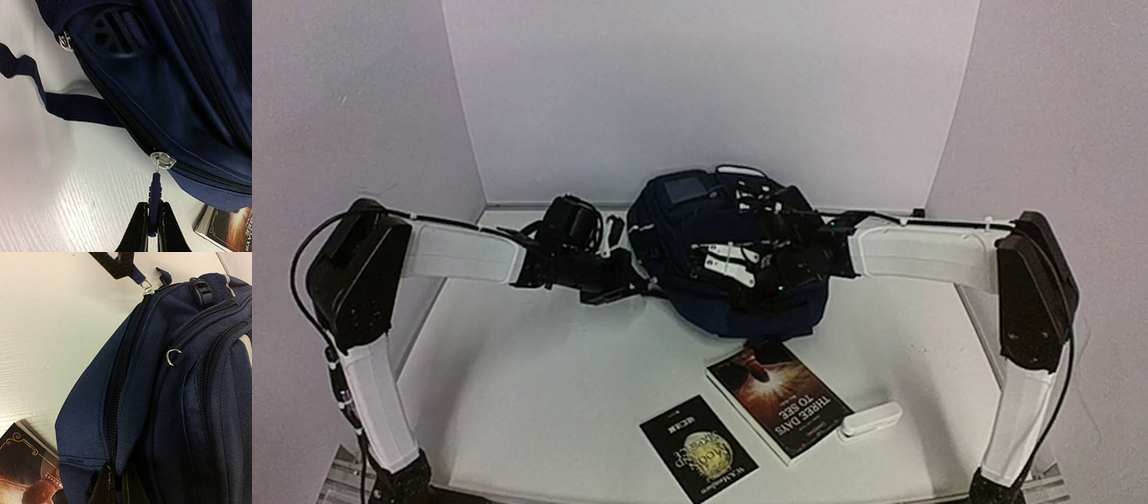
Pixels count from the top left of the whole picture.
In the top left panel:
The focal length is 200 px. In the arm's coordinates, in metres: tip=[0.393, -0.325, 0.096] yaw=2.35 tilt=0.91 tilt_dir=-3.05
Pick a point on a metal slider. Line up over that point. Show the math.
Metal slider: at (162, 159)
Where the gripper would land: (90, 182)
Gap right in the picture: about 0.006 m
Gap up in the picture: about 0.025 m
Picture right, in the arm's axes = (cos(yaw), sin(yaw)) = (cos(2.35), sin(2.35)) = (-0.703, 0.711)
Picture up, in the arm's axes = (-sin(yaw), cos(yaw)) = (-0.711, -0.703)
Move = gap right * picture right + gap up * picture up = 0.006 * (-0.703, 0.711) + 0.025 * (-0.711, -0.703) = (-0.022, -0.013) m
Target = tip + move = (0.393, -0.325) + (-0.022, -0.013) = (0.371, -0.338) m
Length of the move = sqrt((-0.022)^2 + (-0.013)^2) = 0.026 m
Lined up to begin with (within 0.02 m)? 0.026 >= 0.02, so no
